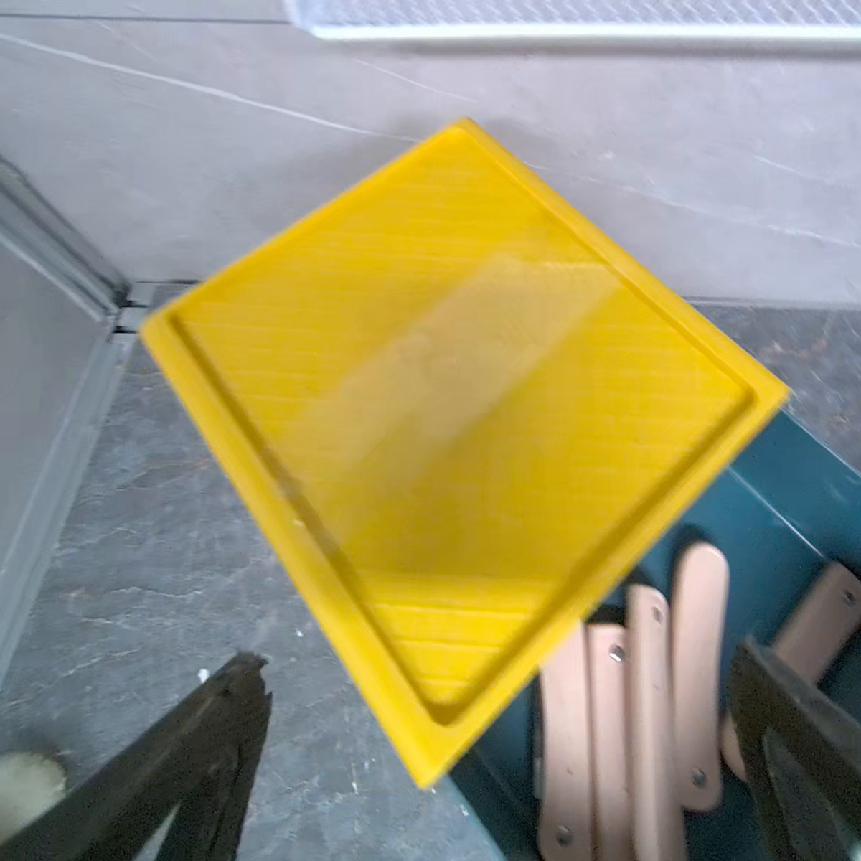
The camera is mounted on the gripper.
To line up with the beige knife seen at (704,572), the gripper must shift right.
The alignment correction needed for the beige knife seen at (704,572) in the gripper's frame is 9.3 cm right and 7.2 cm down.
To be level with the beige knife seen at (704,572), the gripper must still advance 10.3 cm.
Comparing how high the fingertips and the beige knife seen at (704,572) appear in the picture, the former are lower.
